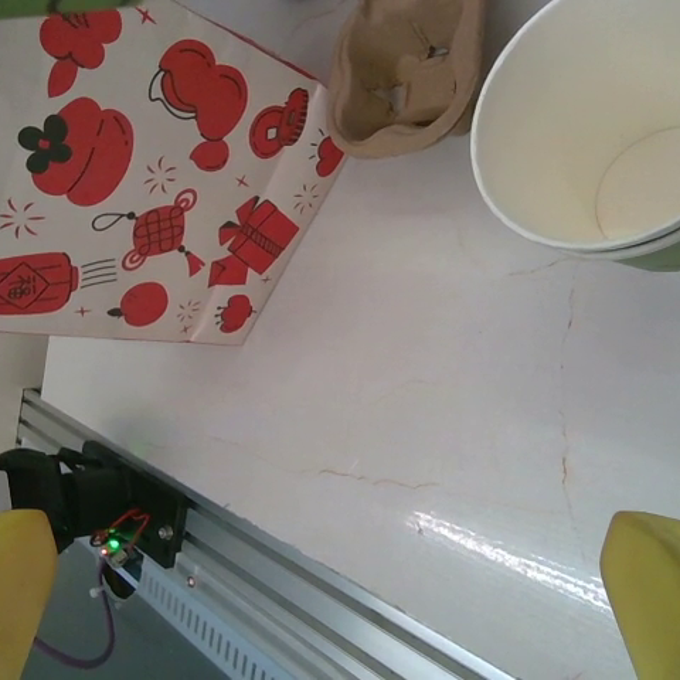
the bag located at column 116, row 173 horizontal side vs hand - Left
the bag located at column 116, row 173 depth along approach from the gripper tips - 0.244 meters
